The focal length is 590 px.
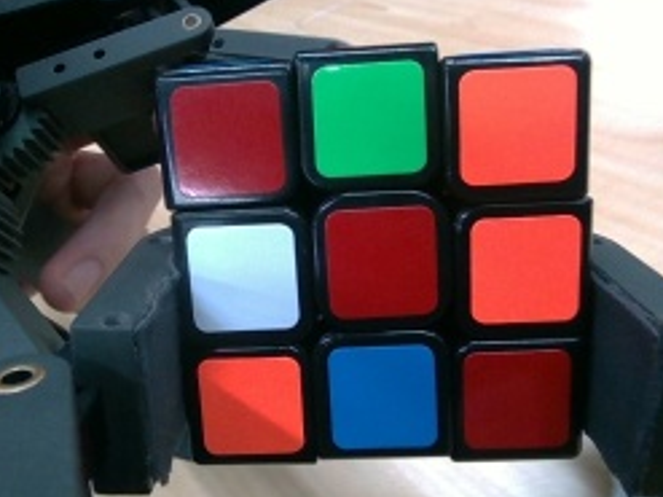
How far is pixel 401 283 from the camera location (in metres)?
0.079

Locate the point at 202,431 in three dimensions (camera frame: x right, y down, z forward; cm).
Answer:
(-1.8, 2.5, 8.2)

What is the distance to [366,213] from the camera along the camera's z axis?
0.076 m

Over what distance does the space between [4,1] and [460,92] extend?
126mm

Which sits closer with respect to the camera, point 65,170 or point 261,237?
point 261,237

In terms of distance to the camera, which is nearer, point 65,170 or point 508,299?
point 508,299

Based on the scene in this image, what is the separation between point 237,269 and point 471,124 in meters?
0.036

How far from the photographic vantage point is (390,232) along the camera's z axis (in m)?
0.077

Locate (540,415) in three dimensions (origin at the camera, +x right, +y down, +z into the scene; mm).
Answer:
(29, 23, 82)

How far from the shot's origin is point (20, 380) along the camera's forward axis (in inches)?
2.52

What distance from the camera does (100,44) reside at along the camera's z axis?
0.457 ft

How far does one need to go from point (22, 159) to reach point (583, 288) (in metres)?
0.125

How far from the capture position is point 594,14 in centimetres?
39.0

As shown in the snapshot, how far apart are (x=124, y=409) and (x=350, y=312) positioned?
0.031 metres

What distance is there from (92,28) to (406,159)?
0.110 metres

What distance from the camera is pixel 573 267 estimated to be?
8.0cm

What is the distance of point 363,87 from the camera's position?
7.4 cm

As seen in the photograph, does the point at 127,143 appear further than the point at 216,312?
Yes

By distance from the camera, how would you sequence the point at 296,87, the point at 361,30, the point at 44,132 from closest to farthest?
the point at 296,87 < the point at 44,132 < the point at 361,30

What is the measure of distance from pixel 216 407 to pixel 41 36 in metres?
0.115

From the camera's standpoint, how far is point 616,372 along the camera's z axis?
0.075 m

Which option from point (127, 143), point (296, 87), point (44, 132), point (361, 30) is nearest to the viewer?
point (296, 87)

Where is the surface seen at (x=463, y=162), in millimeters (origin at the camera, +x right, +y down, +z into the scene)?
(17, -11, 76)
